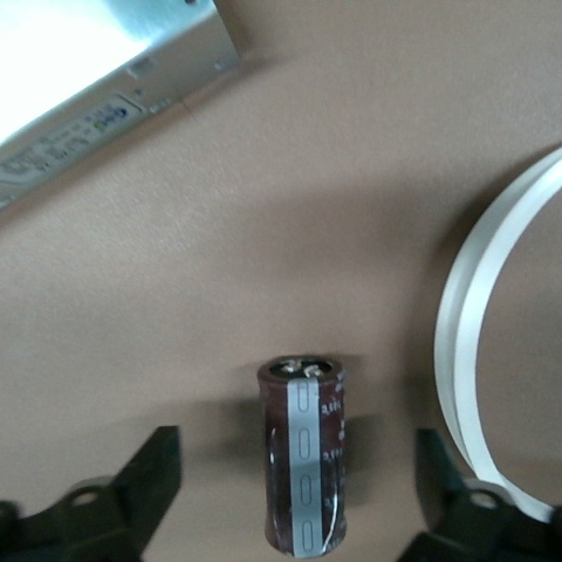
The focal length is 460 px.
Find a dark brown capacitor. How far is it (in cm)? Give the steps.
Position in the image: (302, 459)
Edges: (266, 458), (342, 456)
Size in pixels = sqrt((342 - 266)**2 + (458 - 456)**2) = 76 px
True size ~ 2.5 cm
Distance from the camera = focal length * true size / size in pixels = 460 * 2.5 / 76 = 15.1 cm
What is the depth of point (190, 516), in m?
0.18
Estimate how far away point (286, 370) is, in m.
0.15
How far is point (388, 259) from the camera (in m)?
0.17
